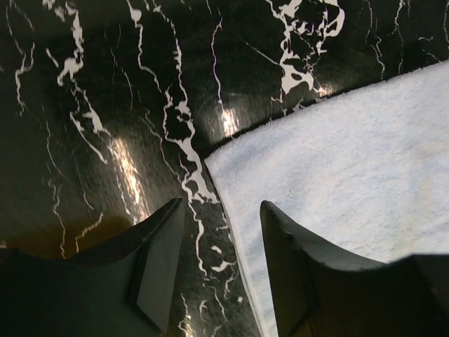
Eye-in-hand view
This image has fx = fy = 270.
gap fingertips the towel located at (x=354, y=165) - 16.3 centimetres.
